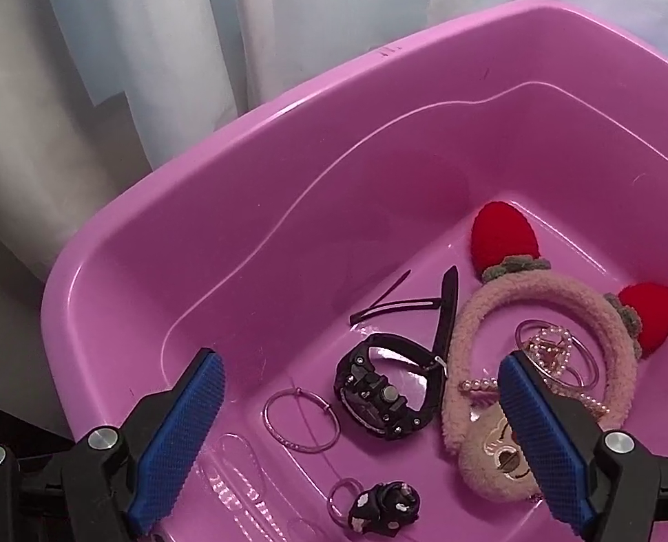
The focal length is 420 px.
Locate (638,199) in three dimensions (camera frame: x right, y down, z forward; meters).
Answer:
(0.242, -0.053, 0.270)

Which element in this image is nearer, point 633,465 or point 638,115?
point 633,465

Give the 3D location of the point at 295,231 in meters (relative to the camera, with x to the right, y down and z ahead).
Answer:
(-0.021, -0.022, 0.231)

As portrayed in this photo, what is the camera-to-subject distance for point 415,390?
0.276 m

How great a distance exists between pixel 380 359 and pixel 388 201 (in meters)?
0.109

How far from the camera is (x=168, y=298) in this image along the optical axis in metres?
0.191

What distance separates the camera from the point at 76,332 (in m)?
0.128

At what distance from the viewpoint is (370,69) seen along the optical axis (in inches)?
7.65

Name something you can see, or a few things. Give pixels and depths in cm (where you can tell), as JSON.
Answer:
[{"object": "fuzzy pink headband", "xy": [541, 306], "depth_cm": 31.4}, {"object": "small black charm", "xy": [383, 502], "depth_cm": 22.4}, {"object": "pink plastic tub", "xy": [197, 210], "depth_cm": 17.7}, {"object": "silver hoop", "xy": [301, 419]}, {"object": "pearl hair clip", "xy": [551, 354], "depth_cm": 27.5}, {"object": "black watch", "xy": [383, 395], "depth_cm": 24.1}]

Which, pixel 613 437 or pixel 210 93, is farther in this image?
pixel 210 93

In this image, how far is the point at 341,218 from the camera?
252 mm

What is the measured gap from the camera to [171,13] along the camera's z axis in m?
0.232

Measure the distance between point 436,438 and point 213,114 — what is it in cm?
31.0

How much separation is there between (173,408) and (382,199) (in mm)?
207

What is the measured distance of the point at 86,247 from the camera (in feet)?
0.480

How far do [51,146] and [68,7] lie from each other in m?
0.118

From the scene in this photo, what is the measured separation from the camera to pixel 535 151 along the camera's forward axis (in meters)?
0.326

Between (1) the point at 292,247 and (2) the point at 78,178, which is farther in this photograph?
(2) the point at 78,178
